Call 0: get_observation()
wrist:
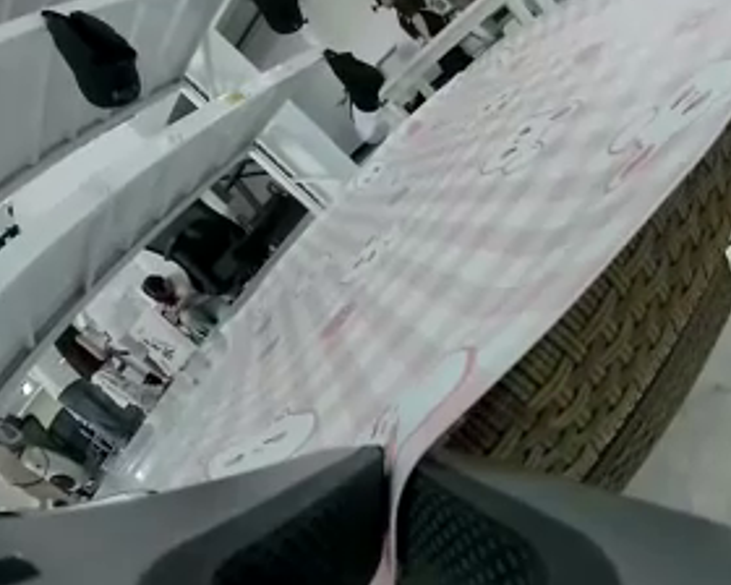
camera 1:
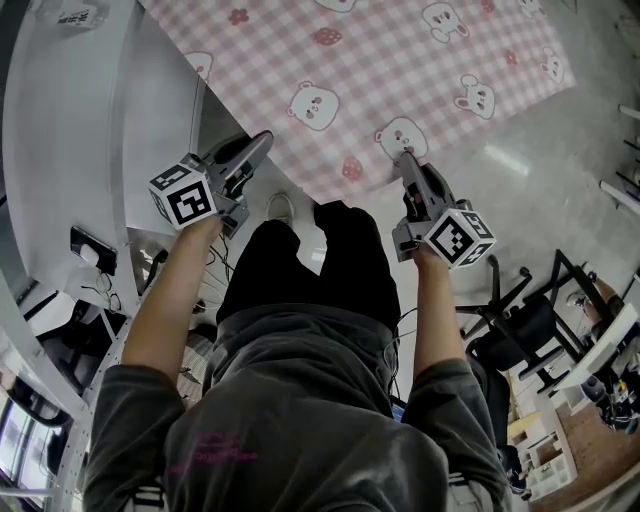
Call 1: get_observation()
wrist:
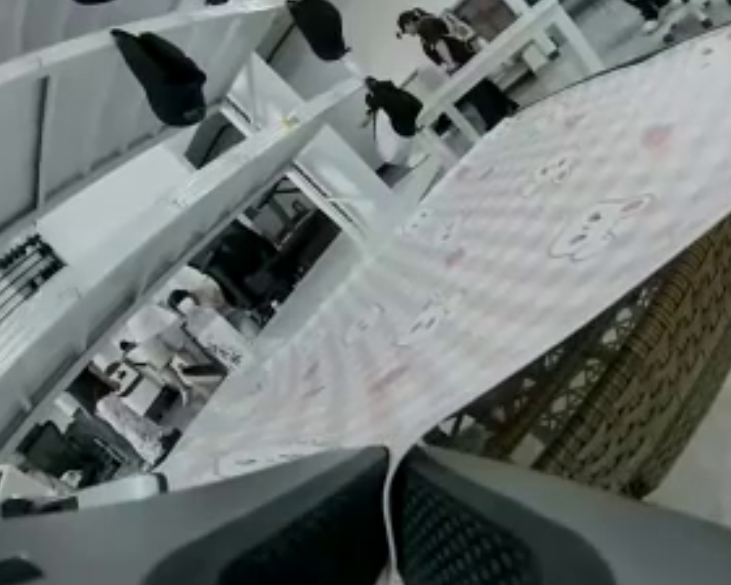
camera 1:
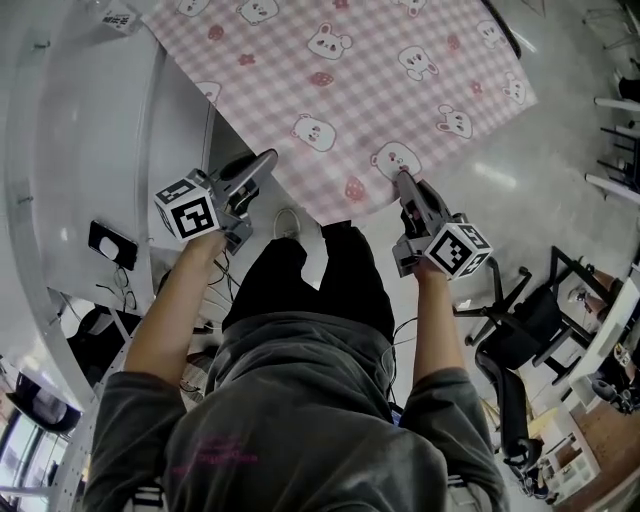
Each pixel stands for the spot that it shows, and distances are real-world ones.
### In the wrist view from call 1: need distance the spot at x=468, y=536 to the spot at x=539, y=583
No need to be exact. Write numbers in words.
Two centimetres.

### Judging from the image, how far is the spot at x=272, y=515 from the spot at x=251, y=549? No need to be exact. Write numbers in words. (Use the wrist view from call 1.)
One centimetre.

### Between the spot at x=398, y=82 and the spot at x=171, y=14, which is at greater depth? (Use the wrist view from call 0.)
The spot at x=398, y=82.

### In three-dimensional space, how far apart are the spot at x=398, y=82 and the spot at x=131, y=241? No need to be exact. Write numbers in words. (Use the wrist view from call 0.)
One hundred three centimetres.

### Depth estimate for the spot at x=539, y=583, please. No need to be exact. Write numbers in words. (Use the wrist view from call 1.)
Six centimetres.

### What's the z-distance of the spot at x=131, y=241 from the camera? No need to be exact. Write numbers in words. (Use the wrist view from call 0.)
One hundred three centimetres.

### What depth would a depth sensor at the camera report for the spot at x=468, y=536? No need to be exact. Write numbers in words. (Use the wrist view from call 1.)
Eight centimetres.

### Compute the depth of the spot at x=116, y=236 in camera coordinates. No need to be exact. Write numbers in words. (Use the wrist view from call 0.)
Eighty-six centimetres.

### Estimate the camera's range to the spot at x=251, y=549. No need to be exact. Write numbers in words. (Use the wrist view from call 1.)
Seven centimetres.

